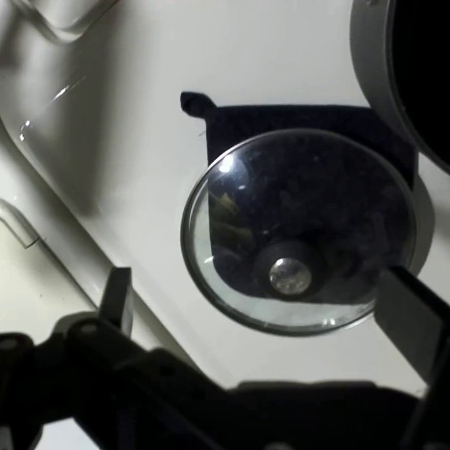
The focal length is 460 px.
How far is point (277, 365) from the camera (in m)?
0.443
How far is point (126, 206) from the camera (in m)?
0.401
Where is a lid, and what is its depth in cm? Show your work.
Location: (299, 222)
Edges: (229, 316), (363, 146)
Apparent size = sqrt((363 - 229)**2 + (316 - 146)**2) = 216 px
True size ~ 18.6 cm
Depth = focal length * true size / apparent size = 460 * 18.6 / 216 = 39.6 cm
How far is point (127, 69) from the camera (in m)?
0.358
